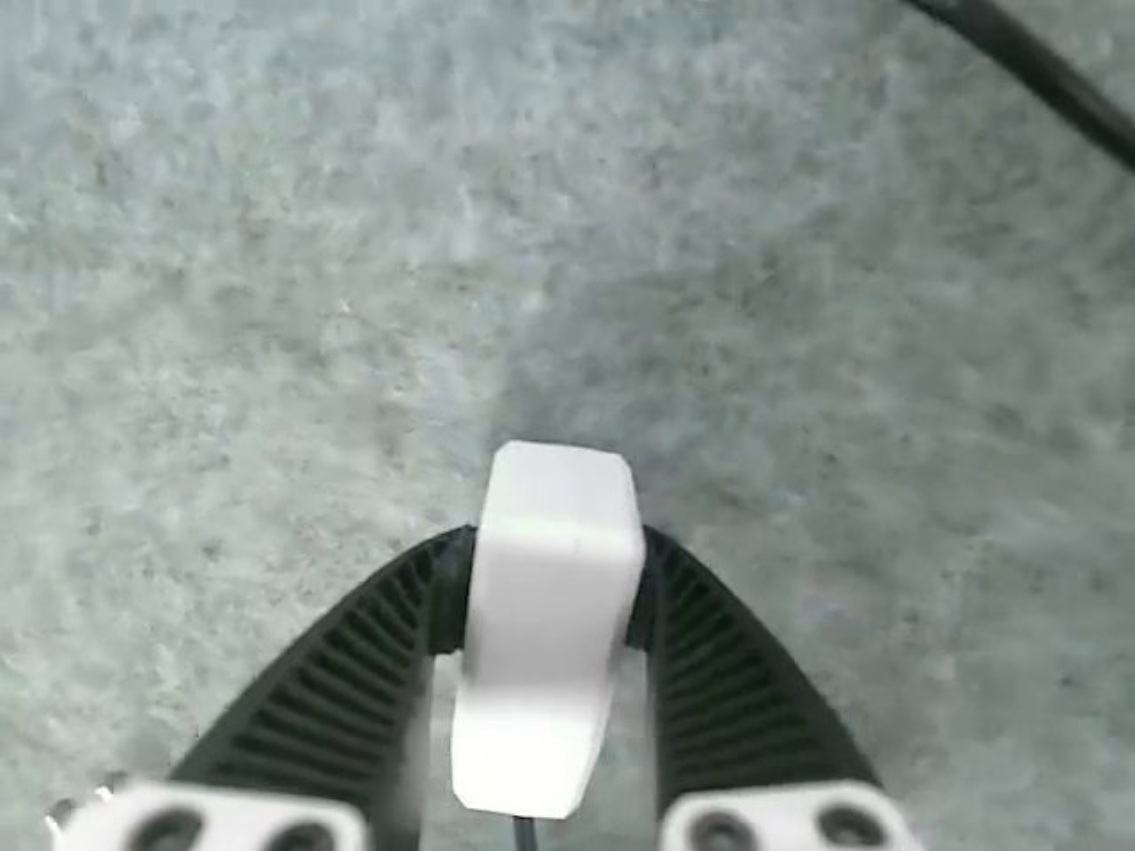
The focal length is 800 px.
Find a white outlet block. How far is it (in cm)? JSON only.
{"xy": [547, 619], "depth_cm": 11.3}
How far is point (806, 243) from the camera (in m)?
0.13
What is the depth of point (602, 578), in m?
0.11
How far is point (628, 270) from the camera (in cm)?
13.2
